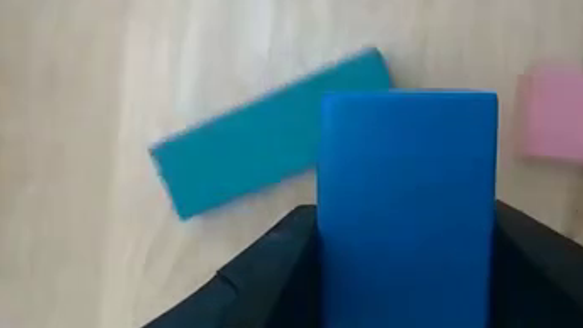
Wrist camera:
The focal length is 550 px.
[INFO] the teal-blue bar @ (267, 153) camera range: 156mm
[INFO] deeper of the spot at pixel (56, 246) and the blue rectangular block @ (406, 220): the spot at pixel (56, 246)
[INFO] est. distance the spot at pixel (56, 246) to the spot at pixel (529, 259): 154mm
